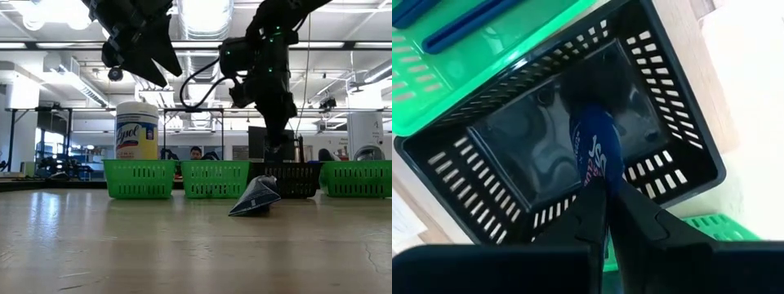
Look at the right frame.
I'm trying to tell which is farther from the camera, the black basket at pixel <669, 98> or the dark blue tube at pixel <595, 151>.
The black basket
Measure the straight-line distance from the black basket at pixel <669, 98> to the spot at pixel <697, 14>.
6.3cm
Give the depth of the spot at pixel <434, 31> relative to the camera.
17.0cm
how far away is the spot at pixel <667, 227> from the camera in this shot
6.5cm
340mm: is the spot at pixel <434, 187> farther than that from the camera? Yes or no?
No
